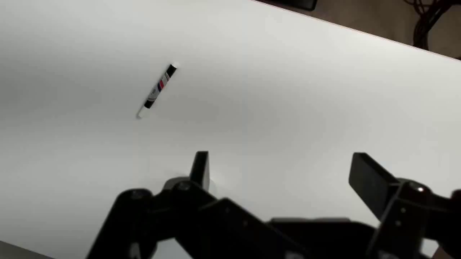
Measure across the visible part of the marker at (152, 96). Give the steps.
Real size ≈ 15.2 cm
Edge pixels: (139, 117), (175, 63)
Size in the image = √((175 - 139)² + (117 - 63)²) = 65 px
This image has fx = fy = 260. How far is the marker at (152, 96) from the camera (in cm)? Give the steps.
Depth = focal length × real size / size in the image = 260 × 15.2 / 65 = 60.8 cm
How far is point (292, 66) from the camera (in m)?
0.549
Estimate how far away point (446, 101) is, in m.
0.534
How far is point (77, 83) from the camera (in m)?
0.610
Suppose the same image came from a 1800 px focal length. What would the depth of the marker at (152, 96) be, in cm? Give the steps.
Depth = focal length × real size / size in the image = 1800 × 15.2 / 65 = 420.9 cm
